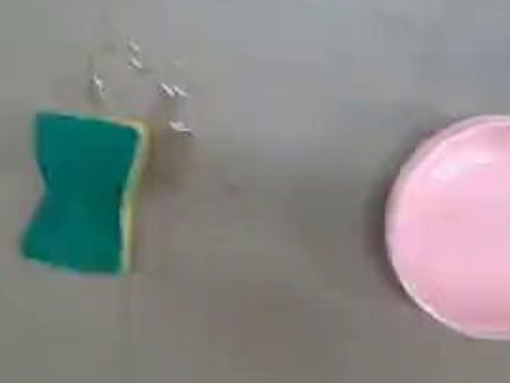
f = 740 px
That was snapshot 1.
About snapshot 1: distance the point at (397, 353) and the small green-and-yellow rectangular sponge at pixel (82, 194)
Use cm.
24.0 centimeters

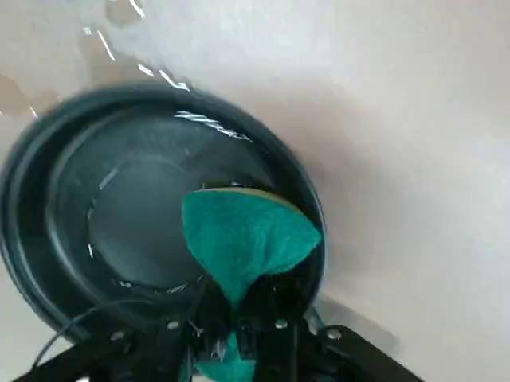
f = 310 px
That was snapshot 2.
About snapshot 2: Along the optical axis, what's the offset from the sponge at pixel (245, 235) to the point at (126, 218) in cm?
4.4 centimeters

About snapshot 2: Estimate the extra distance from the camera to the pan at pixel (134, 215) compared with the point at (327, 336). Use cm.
8.0 centimeters

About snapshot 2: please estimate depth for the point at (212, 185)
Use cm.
16.7 centimeters

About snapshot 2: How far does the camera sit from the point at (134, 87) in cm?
13.1 centimeters

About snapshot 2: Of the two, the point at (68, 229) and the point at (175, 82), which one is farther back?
the point at (68, 229)

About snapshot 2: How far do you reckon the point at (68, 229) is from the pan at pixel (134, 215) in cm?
4.0 centimeters

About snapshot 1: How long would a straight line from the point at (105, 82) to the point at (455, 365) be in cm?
30.9 centimeters

